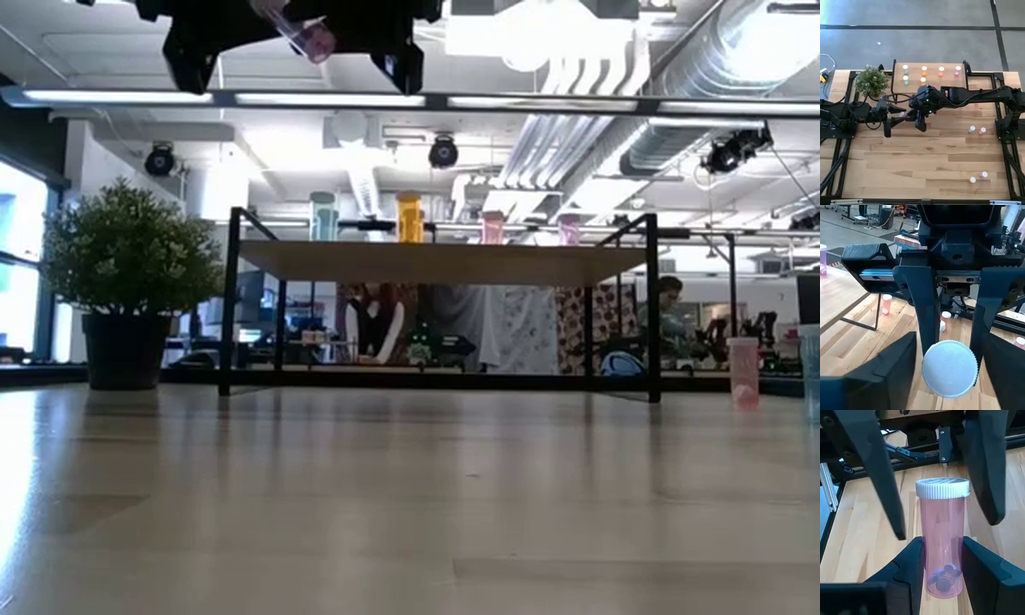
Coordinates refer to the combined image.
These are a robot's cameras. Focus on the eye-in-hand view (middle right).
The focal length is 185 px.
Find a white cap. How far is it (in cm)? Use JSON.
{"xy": [949, 367], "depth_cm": 8.9}
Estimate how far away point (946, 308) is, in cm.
67.8
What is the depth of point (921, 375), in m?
0.424
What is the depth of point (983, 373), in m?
0.471
